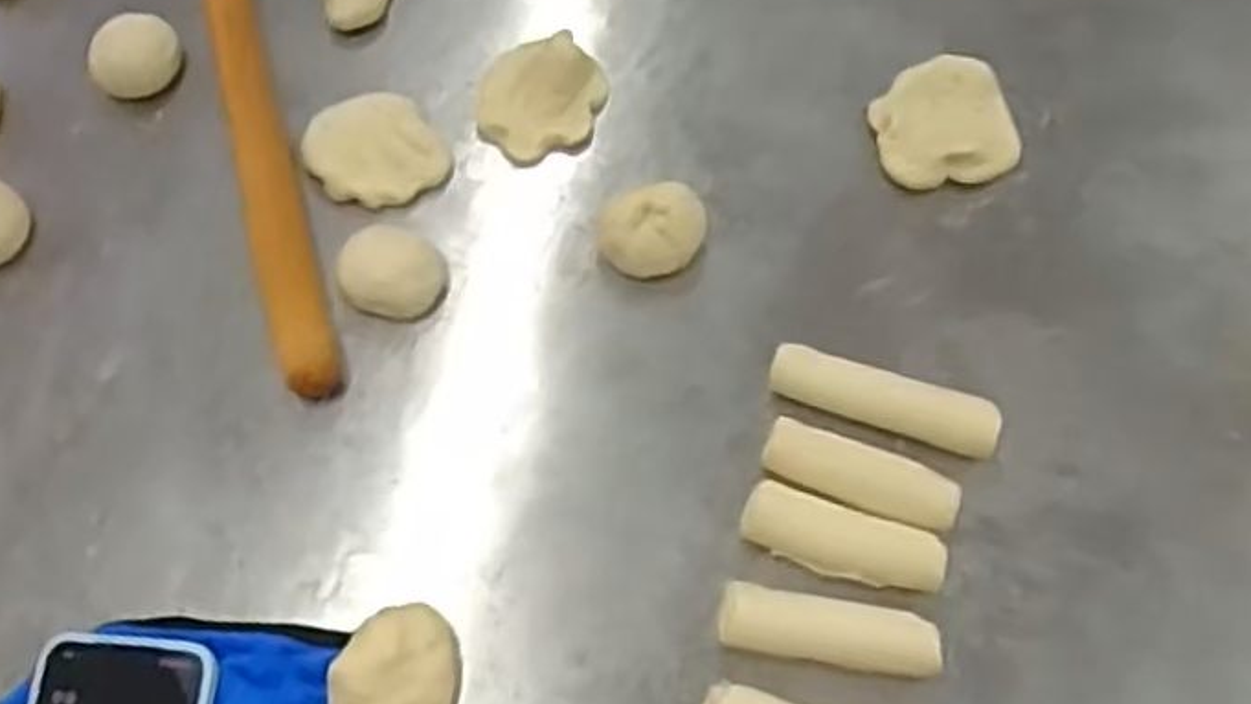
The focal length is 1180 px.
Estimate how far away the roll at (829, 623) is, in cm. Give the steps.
Edge pixels: (718, 612), (942, 653)
True size: about 9.7 cm
Apparent size = sqrt((942 - 718)^2 + (653 - 612)^2) = 228 px
Depth = focal length * true size / apparent size = 1180 * 9.7 / 228 = 50.2 cm
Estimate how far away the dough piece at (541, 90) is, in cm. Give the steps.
Edge pixels: (475, 122), (607, 77)
True size: about 7.5 cm
Apparent size = sqrt((607 - 475)^2 + (122 - 77)^2) = 139 px
Depth = focal length * true size / apparent size = 1180 * 7.5 / 139 = 63.7 cm
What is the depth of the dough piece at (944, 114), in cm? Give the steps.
Edge pixels: (867, 121), (1015, 121)
True size: about 7.7 cm
Apparent size = 1015 - 867 = 148 px
Depth = focal length * true size / apparent size = 1180 * 7.7 / 148 = 61.4 cm
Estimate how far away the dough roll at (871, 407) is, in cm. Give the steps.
Edge pixels: (770, 363), (999, 437)
True size: about 11.2 cm
Apparent size = sqrt((999 - 770)^2 + (437 - 363)^2) = 241 px
Depth = focal length * true size / apparent size = 1180 * 11.2 / 241 = 54.8 cm
